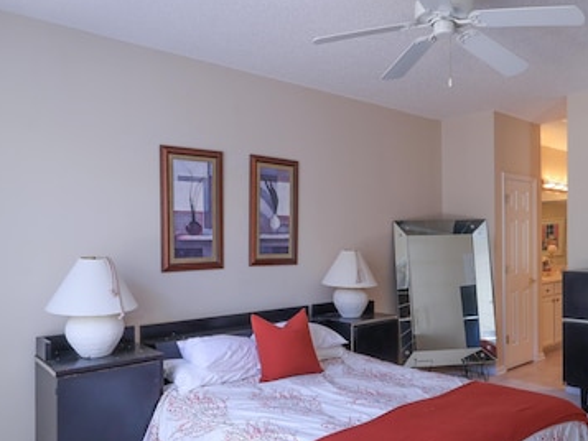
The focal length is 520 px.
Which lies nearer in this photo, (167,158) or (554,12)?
(554,12)

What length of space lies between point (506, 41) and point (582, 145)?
66.5 inches

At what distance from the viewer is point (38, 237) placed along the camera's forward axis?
3287mm

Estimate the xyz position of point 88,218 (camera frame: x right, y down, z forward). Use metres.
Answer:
(-1.27, -0.01, 3.46)

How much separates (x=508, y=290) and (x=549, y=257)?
1.96m

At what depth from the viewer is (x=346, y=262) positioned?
4.37 meters

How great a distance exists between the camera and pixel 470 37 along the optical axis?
8.08ft

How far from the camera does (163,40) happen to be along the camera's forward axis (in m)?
3.60

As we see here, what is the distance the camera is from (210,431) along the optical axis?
2505mm

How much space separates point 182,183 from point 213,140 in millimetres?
414

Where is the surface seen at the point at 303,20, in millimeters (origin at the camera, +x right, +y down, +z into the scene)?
(75, -1189, 3190)

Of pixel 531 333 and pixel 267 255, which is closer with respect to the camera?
pixel 267 255

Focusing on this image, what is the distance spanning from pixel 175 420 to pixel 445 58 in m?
2.95

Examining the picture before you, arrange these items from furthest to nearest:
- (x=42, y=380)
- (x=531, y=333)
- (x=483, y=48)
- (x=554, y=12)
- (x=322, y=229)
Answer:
(x=531, y=333) > (x=322, y=229) > (x=42, y=380) > (x=483, y=48) > (x=554, y=12)

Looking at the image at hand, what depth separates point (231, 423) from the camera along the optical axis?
248cm

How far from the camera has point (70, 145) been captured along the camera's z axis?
11.2 feet

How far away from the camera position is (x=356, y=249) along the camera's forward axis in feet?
15.8

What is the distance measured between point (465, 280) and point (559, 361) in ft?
5.82

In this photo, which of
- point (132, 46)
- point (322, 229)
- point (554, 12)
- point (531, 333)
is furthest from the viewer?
point (531, 333)

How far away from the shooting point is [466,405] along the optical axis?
96.5 inches

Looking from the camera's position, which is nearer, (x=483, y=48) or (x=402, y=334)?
(x=483, y=48)

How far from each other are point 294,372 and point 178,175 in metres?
1.60

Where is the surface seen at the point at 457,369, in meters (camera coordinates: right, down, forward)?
(1.65, 1.51, 5.00)
